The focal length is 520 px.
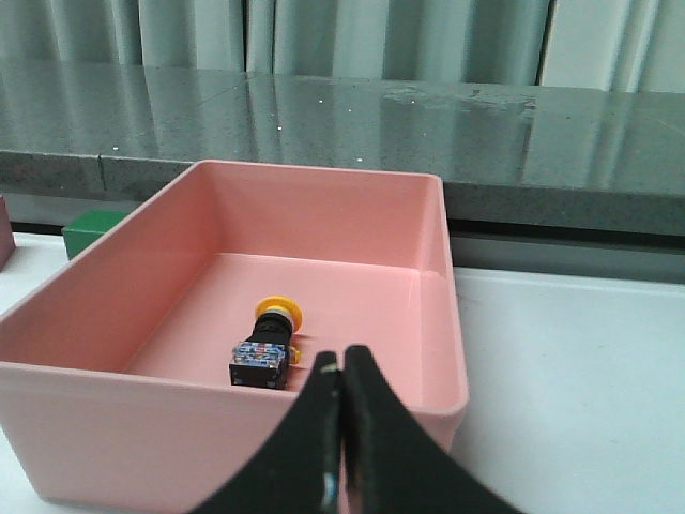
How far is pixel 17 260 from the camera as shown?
0.540 m

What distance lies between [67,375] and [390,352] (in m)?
0.230

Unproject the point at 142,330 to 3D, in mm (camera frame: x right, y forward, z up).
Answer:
(-158, 407, -65)

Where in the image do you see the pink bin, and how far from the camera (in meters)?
[450, 269], 0.328 meters

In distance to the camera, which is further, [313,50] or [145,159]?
[313,50]

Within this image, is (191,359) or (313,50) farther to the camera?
(313,50)

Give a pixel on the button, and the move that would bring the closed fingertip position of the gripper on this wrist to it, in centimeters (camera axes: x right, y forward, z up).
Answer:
(265,345), offset (-5.5, 23.8, -3.5)

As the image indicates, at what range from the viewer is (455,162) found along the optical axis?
1.844ft

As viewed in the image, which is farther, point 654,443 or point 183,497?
point 654,443

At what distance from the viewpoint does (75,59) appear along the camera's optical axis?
1.138m

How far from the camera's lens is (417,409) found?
21.8 cm

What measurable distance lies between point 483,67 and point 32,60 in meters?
0.973

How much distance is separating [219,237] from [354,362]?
45.9cm

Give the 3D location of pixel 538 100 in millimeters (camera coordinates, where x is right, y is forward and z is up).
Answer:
(332, 911, 251)

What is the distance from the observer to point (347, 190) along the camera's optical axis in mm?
504

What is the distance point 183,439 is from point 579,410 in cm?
26.3

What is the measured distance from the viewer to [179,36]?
1.135 meters

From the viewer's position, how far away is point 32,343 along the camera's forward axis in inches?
11.51

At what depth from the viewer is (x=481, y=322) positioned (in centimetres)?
45.7
